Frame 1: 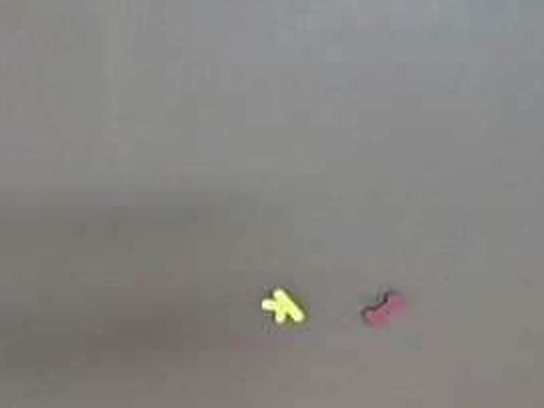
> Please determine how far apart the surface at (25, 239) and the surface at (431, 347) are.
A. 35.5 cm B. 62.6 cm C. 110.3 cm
A
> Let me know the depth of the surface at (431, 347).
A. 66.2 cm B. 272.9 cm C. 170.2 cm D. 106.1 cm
A
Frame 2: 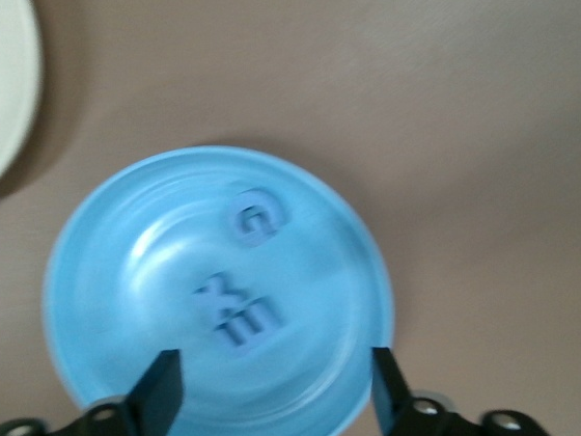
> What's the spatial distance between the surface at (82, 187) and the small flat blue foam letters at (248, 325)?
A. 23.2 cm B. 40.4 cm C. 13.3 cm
C
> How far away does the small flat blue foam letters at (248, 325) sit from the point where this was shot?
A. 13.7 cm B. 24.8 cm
B
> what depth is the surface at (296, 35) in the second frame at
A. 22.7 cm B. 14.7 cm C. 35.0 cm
A
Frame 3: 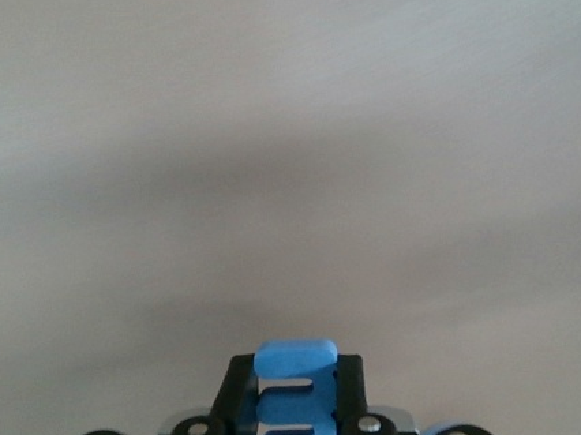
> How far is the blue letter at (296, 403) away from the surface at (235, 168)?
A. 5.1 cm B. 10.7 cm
B
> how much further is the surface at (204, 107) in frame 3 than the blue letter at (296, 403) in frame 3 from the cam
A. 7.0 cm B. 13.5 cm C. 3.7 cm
A
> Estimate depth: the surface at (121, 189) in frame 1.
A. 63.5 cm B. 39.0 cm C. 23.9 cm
A
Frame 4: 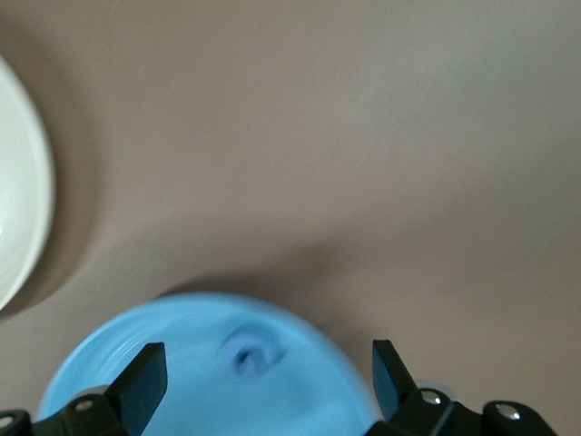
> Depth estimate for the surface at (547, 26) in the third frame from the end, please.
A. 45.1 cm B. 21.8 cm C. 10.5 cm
B
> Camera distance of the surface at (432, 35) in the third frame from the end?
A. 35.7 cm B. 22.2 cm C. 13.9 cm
B
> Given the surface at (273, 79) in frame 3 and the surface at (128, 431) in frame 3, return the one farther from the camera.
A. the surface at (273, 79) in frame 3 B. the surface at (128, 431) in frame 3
B
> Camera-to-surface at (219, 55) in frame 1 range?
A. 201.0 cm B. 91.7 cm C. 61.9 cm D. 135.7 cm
C
